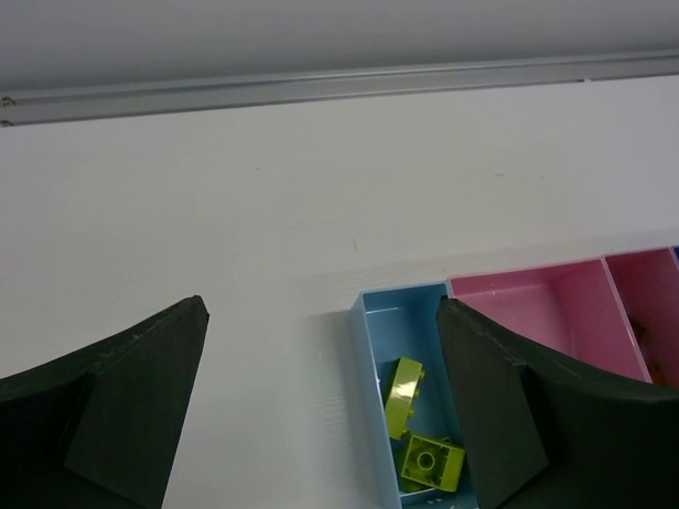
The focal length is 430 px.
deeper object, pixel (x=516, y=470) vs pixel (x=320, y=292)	pixel (x=320, y=292)
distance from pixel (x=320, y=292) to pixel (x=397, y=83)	285mm
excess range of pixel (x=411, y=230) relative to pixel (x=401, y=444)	94mm
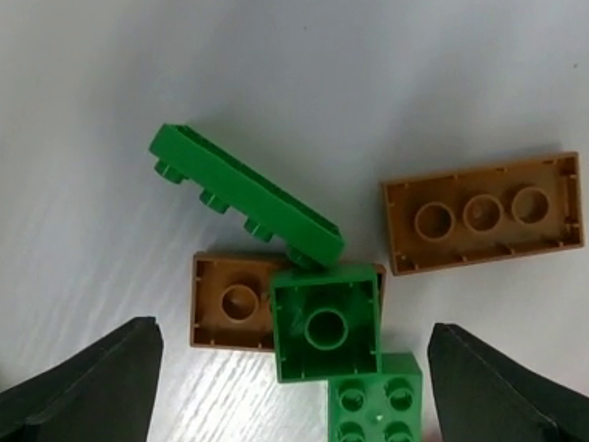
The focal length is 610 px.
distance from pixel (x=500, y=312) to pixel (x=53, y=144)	165mm
